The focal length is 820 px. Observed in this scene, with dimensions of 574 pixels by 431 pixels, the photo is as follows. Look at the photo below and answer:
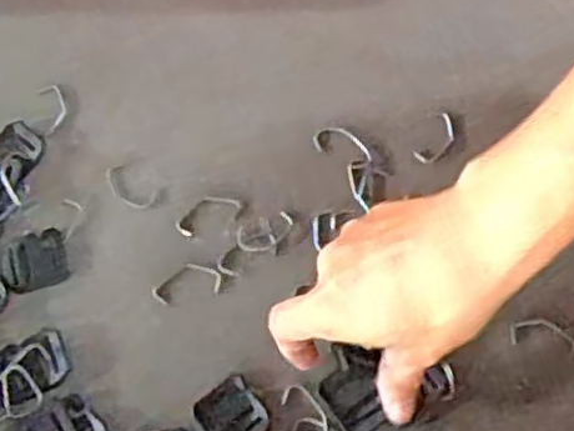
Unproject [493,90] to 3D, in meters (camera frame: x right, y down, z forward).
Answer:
(0.117, -0.071, 0.463)

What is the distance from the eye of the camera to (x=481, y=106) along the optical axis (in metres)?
0.459

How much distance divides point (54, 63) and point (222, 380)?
222mm

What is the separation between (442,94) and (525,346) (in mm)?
148

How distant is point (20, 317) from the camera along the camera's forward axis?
17.32 inches

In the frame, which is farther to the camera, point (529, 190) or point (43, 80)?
point (43, 80)

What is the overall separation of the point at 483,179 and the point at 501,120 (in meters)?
0.145

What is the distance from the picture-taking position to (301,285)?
1.427ft

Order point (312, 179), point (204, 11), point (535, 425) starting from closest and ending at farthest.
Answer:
point (535, 425)
point (312, 179)
point (204, 11)

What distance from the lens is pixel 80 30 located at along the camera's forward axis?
51.0 cm

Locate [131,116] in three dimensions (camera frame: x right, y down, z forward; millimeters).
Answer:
(-91, -58, 484)

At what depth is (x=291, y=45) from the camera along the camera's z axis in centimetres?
49.2

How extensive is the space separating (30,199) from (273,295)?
147 mm

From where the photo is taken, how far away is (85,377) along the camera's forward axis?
42.6 cm

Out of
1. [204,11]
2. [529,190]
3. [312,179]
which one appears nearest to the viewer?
[529,190]

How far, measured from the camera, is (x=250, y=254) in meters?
0.443

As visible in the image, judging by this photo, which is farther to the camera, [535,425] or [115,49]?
[115,49]

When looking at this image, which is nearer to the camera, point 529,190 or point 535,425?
point 529,190

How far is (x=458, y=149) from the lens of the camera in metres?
0.451

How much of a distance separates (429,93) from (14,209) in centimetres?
24.2

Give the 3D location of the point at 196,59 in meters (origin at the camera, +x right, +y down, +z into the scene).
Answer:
(-0.054, -0.093, 0.492)

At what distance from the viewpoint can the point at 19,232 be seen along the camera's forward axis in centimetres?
45.7

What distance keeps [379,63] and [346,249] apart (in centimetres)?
16.7
